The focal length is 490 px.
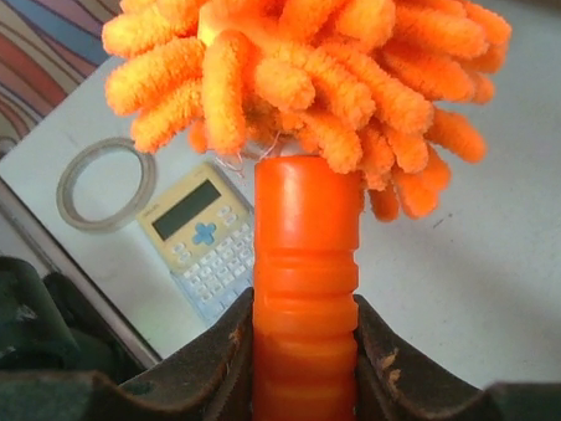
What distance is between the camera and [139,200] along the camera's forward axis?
43.5 cm

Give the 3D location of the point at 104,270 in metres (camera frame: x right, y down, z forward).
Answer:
(-0.147, 0.051, 0.421)

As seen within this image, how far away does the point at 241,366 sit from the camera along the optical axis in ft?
0.289

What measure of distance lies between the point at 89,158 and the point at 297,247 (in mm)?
418

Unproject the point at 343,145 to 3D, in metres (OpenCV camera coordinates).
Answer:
(0.012, -0.012, 0.091)

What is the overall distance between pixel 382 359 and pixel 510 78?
0.377 meters

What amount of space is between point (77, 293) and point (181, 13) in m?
0.364

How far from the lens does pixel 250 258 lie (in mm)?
371

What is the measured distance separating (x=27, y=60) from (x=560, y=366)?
22.45 inches

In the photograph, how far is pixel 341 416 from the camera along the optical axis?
0.100m

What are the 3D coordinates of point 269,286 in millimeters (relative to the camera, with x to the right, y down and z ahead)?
(-2, 16, 104)

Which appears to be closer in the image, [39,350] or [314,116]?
[314,116]

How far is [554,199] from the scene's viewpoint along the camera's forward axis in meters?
0.346

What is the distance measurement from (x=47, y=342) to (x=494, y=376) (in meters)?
0.270

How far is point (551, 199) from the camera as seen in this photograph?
1.137ft

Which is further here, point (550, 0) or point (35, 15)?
point (35, 15)

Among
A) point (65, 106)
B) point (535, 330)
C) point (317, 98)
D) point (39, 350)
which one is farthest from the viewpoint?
point (65, 106)

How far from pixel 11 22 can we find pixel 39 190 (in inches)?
6.87

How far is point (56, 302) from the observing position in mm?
402

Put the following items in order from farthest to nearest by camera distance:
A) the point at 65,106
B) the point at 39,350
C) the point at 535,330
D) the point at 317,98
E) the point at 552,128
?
the point at 65,106
the point at 552,128
the point at 535,330
the point at 39,350
the point at 317,98

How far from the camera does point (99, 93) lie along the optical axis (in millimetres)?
514

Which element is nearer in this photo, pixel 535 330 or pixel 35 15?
pixel 535 330

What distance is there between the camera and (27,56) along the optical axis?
54.2cm
